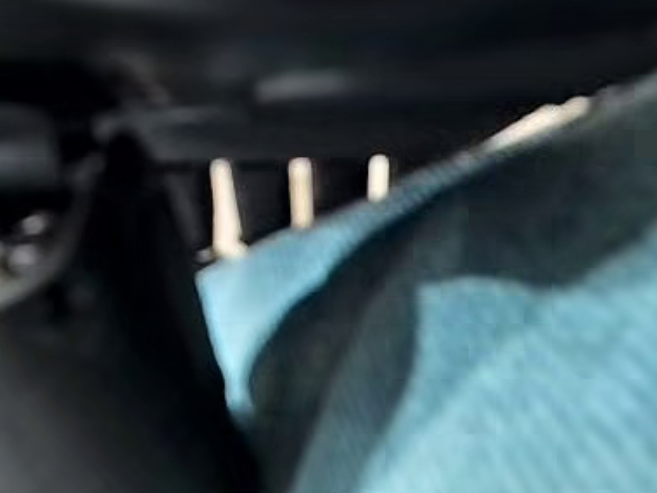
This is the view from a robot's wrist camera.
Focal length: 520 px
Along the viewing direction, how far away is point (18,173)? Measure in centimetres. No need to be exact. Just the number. 7
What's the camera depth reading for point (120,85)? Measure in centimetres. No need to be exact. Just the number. 6
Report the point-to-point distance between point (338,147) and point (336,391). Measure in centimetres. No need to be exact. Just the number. 4
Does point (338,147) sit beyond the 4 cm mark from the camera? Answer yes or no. yes
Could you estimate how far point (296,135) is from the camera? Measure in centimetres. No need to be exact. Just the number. 7
